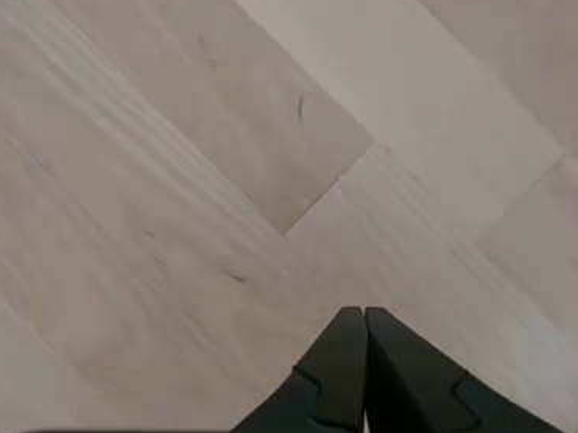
[request] So how far away from us is point <298, 287> in this picture? In cm, please. Round it.
[reply] Roughly 18 cm from the viewpoint.
[request] How far into the scene is point <421, 306>, counting from the camera? In cm, please. Round it.
[reply] 18 cm.
[request] how far away is point <225, 387> from point <307, 159>
In cm, please. Round it.
[reply] Approximately 9 cm.
[request] How far off is point <505, 35> from whoever took this picture? In cm, please. Round it.
[reply] Depth: 18 cm.
[request] How far into the scene is point <100, 265>, counting from the camera? In cm, please. Round it.
[reply] It's 19 cm away.
